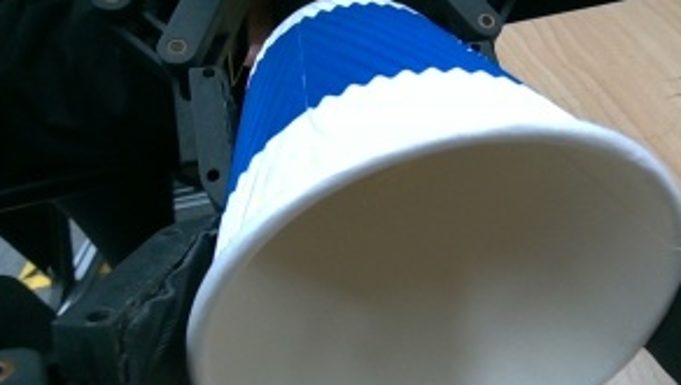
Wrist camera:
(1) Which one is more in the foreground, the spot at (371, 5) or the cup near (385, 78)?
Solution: the cup near (385, 78)
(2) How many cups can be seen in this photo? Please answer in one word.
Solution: One
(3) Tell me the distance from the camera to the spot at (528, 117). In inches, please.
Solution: 2.3 inches
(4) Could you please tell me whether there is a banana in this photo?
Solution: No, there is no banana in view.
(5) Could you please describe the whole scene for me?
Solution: A blue and white paper cup with a ridged outer surface is seen up close, with its open rim facing the camera. Dark mechanical parts of a gripper surround it, and a light wooden surface is visible on the right.
